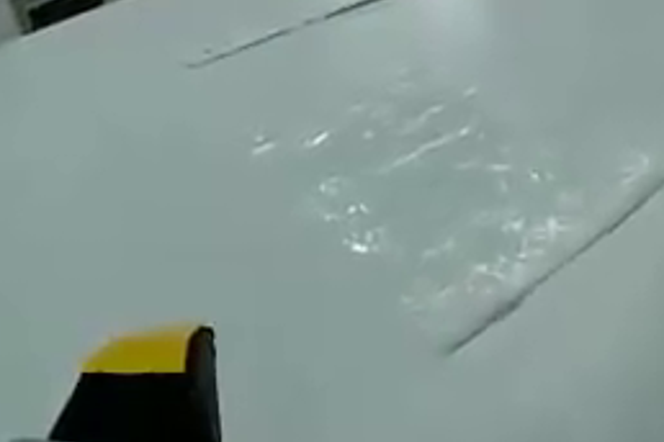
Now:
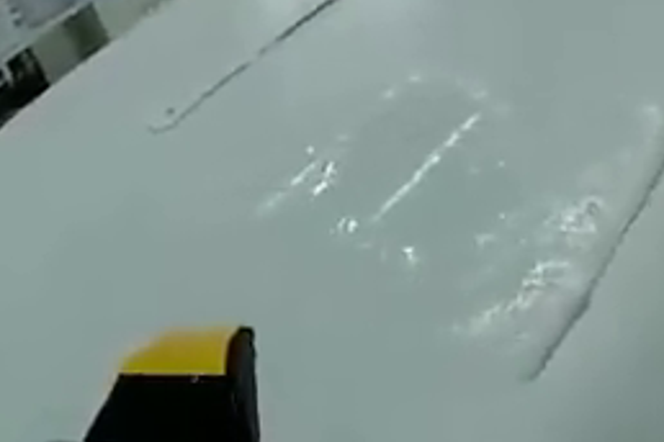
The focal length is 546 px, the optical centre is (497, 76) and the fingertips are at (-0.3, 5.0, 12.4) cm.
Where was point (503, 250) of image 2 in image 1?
[462, 242]
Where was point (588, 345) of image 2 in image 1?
[512, 341]
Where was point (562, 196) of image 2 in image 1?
[535, 207]
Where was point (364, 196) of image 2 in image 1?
[352, 167]
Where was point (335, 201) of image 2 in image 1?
[324, 165]
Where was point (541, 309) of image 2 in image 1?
[475, 299]
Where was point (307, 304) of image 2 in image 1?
[267, 253]
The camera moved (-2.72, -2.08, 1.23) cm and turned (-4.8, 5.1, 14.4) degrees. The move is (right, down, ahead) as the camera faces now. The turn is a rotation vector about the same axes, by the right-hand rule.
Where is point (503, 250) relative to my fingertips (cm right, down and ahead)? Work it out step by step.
Match in image 1: (462, 242)
Lens distortion: small
With the camera's turn undone = (462, 242) rotated by (4.8, -5.1, -14.4) degrees = (451, 204)
Parallax in x = 451 − 503 = -52 px
Pixels from centre = 451 − 497 = -46 px
Depth = (focal length × move right − pixels from centre × move ahead) / parallax = (546 × (-2.72) − (-46) × 1.23) / (-52) = (-1485.12 − (-56.58)) / (-52) = -1428.54 / (-52) = 27.5 cm
Right of the camera ≈ 0.3 cm
Down from the camera ≈ 9.1 cm
Offset = (right, down, depth) − fingertips = (0.3, 9.1, 27.5) − (-0.3, 5.0, 12.4) = (0.6, 4.1, 15.1) cm
Would closing now pinch that exact spot? no
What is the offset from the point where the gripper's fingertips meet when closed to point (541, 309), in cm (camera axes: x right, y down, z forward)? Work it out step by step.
Match in image 1: (475, 299)
Lens distortion: noticeable, but triangulation still works here
With the camera's turn undone = (475, 299) rotated by (4.8, -5.1, -14.4) degrees = (477, 253)
Parallax in x = 477 − 541 = -64 px
Pixels from centre = 477 − 497 = -20 px
Depth = (focal length × move right − pixels from centre × move ahead) / parallax = (546 × (-2.72) − (-20) × 1.23) / (-64) = (-1485.12 − (-24.6)) / (-64) = -1460.52 / (-64) = 22.8 cm
Right of the camera ≈ 2.0 cm
Down from the camera ≈ 10.5 cm
Offset = (right, down, depth) − fingertips = (2.0, 10.5, 22.8) − (-0.3, 5.0, 12.4) = (2.3, 5.5, 10.4) cm
Would closing now pinch that exact spot? no
